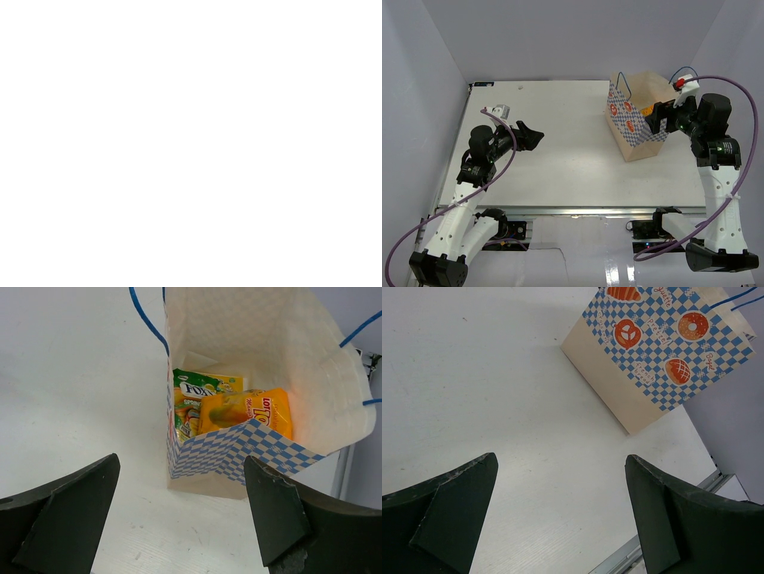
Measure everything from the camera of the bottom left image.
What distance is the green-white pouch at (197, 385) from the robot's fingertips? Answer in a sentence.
I estimate 13.1 inches.

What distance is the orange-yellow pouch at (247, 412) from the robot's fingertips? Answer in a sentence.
I estimate 10.2 inches.

